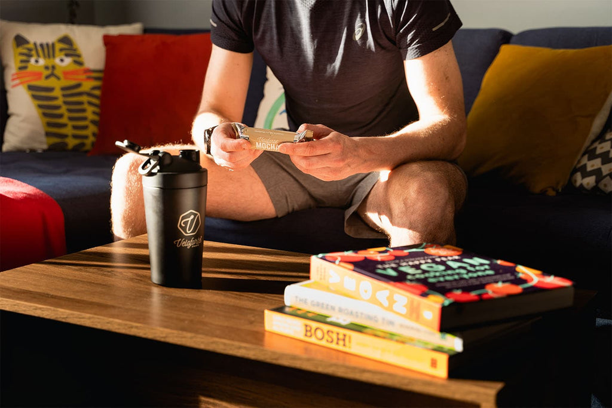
(1) Depth reading at the spot at pixel (336, 163)? No need to be exact.
Solution: 156 cm
(2) Depth reading at the bottle flip cap at (163, 159)? No need to be exact.
Solution: 131 cm
(3) Depth reading at the gold bar wrapper at (270, 137)? No need to be exact.
Solution: 146 cm
(4) Depth reading at the red cushion at (150, 89)? No need to be exact.
Solution: 267 cm
(5) Depth reading at the cookbook with colorful cover at (440, 284)? No need to be exact.
Solution: 116 cm
(6) Depth reading at the yellow book at (360, 340)? No need to be exact.
Solution: 113 cm
(7) From this vantage point, how far off is the spot at pixel (339, 34)? No need to be exact.
Solution: 197 cm
(8) From the camera's point of view, which is nearer: the black shaker bottle at (174, 214) or the spot at pixel (483, 64)?
Solution: the black shaker bottle at (174, 214)
